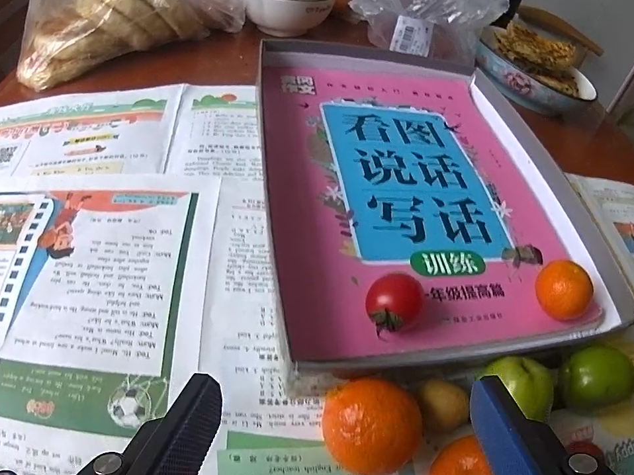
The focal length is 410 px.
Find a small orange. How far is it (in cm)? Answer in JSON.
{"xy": [370, 421], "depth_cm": 15.0}
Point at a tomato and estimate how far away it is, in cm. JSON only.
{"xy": [392, 299], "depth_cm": 18.9}
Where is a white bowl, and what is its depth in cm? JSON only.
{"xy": [286, 6], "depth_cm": 36.2}
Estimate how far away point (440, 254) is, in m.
0.25
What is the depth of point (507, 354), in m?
0.18
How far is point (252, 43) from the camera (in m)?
0.39
